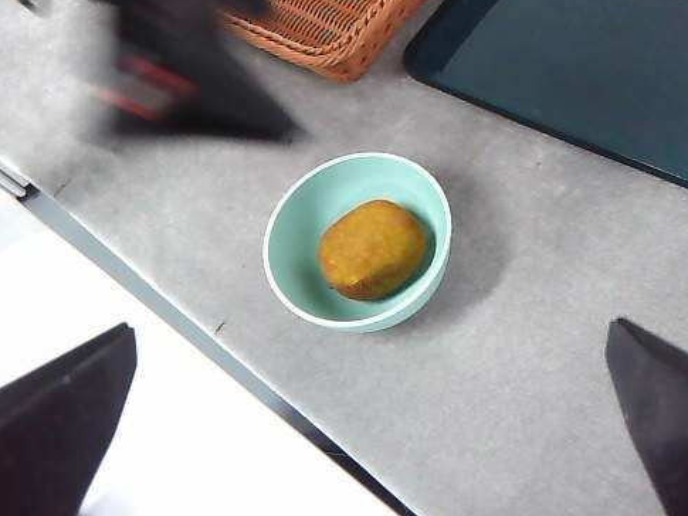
what sideways move puts the gripper in line with the bowl @ 352,180?
Left 1.4 centimetres

so is the dark tray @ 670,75 left of the tool tip or what
No

Estimate how much forward motion is left before the fingertips draw level with the dark tray.
34.1 centimetres

How far forward, along the gripper's axis, is the bowl @ 352,180 from the tips of the jaws?
31.5 centimetres

